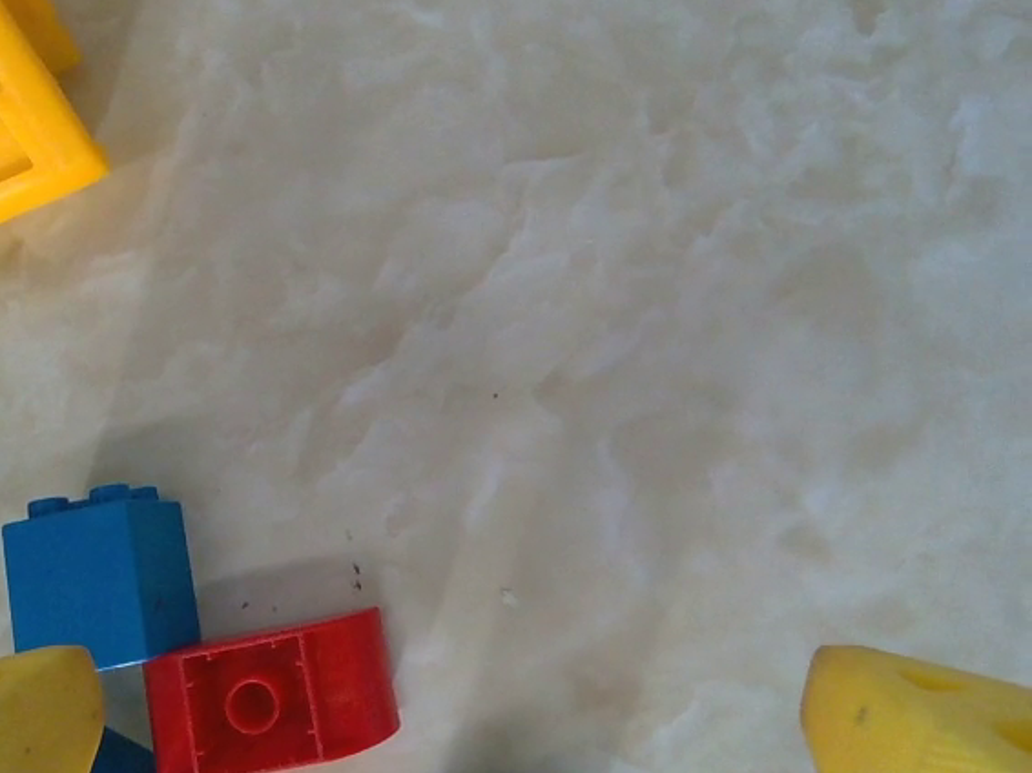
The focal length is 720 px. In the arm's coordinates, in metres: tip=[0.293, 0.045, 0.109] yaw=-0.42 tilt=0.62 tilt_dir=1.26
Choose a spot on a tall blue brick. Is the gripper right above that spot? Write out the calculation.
Tall blue brick: at (97, 564)
Going straight down, the gripper lands at: (479, 603)
Offset right in the picture ~ -0.089 m
Offset up in the picture ~ 0.013 m
Picture right, in the arm's axes = (cos(yaw), sin(yaw)) = (cos(-0.42), sin(-0.42)) = (0.913, -0.408)
Picture up, in the arm's axes = (-sin(yaw), cos(yaw)) = (0.408, 0.913)
Move = offset right * picture right + offset up * picture up = -0.089 * (0.913, -0.408) + 0.013 * (0.408, 0.913) = (-0.076, 0.048) m
Target = tip + move = (0.293, 0.045) + (-0.076, 0.048) = (0.217, 0.093) m
Length of the move = sqrt((-0.076)**2 + 0.048**2) = 0.090 m
Lined up (within 0.02 m)? 0.090 >= 0.02, so no
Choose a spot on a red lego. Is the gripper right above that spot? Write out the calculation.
Red lego: at (299, 695)
Going straight down, the gripper lands at: (479, 603)
Offset right in the picture ~ -0.043 m
Offset up in the picture ~ -0.019 m
Picture right, in the arm's axes = (cos(yaw), sin(yaw)) = (cos(-0.42), sin(-0.42)) = (0.913, -0.408)
Picture up, in the arm's axes = (-sin(yaw), cos(yaw)) = (0.408, 0.913)
Move = offset right * picture right + offset up * picture up = -0.043 * (0.913, -0.408) + (-0.019) * (0.408, 0.913) = (-0.047, 0.000) m
Target = tip + move = (0.293, 0.045) + (-0.047, 0.000) = (0.246, 0.045) m
Length of the move = sqrt((-0.047)**2 + 0.000**2) = 0.047 m
Lined up (within 0.02 m)? 0.047 >= 0.02, so no
